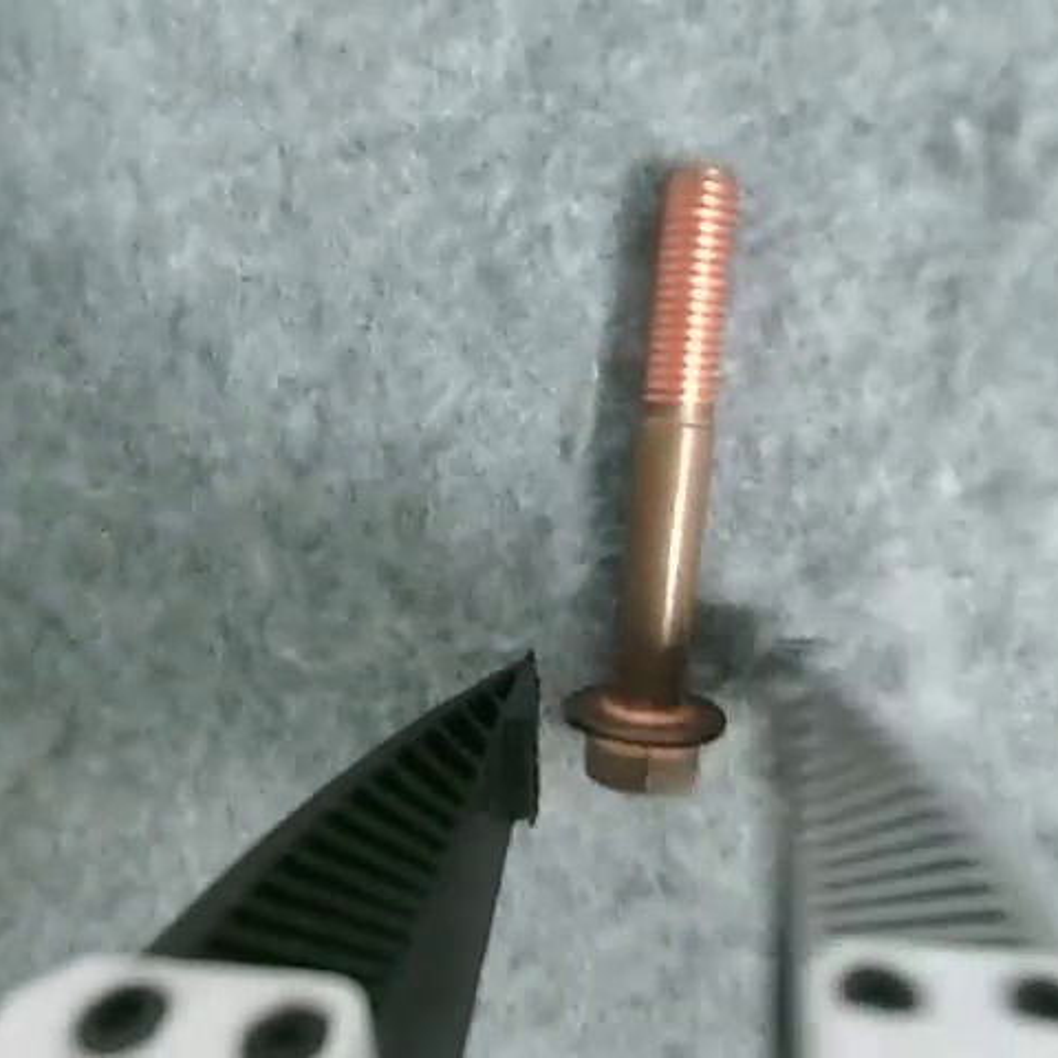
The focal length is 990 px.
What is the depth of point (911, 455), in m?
0.12
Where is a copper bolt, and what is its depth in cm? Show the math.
Pixel: (666, 472)
Endpoints: (642, 792), (657, 217)
Size in the image = √((657 − 642)² + (792 − 217)²) = 575 px
Physical size ≈ 7.0 cm
Depth = focal length × physical size ÷ size in the image = 990 × 7.0 ÷ 575 = 12.1 cm
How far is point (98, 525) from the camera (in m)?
0.14
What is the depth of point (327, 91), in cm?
12.2
